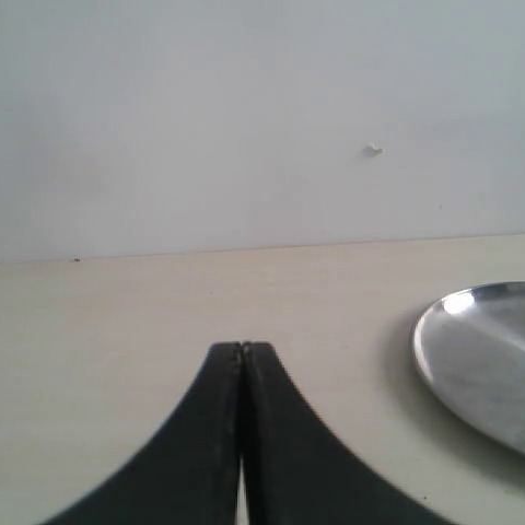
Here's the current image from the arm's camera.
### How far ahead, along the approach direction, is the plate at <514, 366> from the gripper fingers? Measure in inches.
About 11.2 inches

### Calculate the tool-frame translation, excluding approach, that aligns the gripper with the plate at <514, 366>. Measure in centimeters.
22.7 centimeters to the right, then 18.6 centimeters down

